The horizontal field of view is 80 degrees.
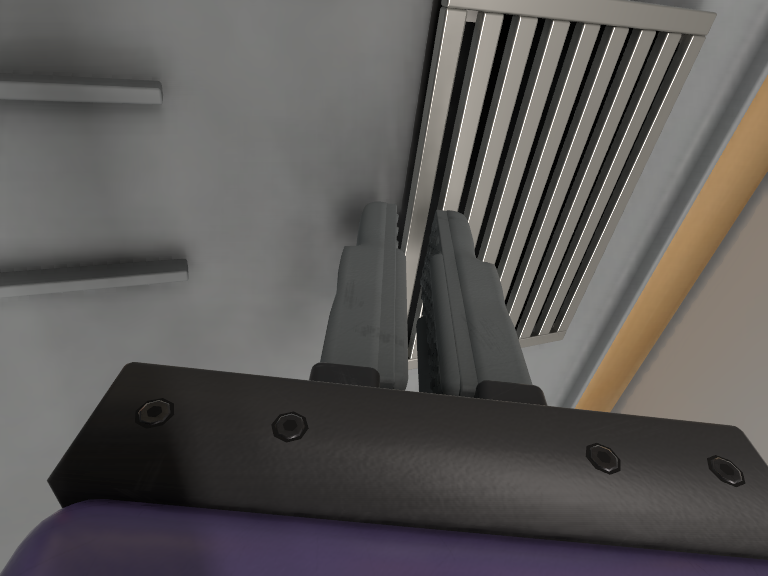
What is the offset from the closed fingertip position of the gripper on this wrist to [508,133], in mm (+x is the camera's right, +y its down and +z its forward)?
(36, -40, 10)

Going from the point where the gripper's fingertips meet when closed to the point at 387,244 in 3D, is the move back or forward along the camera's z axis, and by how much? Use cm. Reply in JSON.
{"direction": "back", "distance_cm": 3.0}

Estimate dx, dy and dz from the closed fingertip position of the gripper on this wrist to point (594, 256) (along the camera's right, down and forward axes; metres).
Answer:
(0.087, 0.001, 0.055)

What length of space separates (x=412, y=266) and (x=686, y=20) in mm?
122

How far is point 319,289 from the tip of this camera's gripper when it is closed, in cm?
4.3

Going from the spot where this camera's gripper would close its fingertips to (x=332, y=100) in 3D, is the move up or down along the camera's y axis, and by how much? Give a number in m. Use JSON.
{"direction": "up", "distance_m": 0.041}

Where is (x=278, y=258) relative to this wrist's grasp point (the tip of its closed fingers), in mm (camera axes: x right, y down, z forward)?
(-46, 4, 8)

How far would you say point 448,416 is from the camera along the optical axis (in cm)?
6.6

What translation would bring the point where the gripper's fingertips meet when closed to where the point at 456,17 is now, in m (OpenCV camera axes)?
(0.011, -0.059, -0.029)

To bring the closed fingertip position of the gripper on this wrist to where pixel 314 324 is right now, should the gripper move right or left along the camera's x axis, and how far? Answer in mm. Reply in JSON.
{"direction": "left", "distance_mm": 37}

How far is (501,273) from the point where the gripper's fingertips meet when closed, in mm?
58

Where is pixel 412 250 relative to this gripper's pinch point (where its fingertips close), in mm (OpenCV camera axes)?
(2, 1, 15)

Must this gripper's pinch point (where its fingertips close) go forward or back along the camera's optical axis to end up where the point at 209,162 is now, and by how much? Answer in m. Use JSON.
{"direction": "back", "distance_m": 0.020}

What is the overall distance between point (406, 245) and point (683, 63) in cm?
11.6

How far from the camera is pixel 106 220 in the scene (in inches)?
5.21

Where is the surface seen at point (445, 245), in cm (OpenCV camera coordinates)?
(1.7, -1.2, 12.6)

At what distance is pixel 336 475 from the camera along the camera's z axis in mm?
56

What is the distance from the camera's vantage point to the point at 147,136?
0.404 feet

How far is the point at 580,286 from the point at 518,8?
0.131 meters

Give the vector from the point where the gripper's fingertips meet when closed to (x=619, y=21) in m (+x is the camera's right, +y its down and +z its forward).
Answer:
(0.065, -0.068, -0.011)
